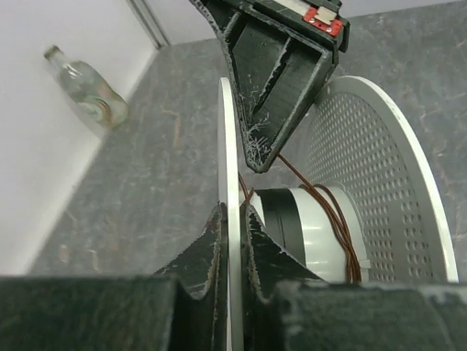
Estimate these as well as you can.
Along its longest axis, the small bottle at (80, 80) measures 17 centimetres.
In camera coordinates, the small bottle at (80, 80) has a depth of 61 centimetres.
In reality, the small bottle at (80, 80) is 6 centimetres wide.
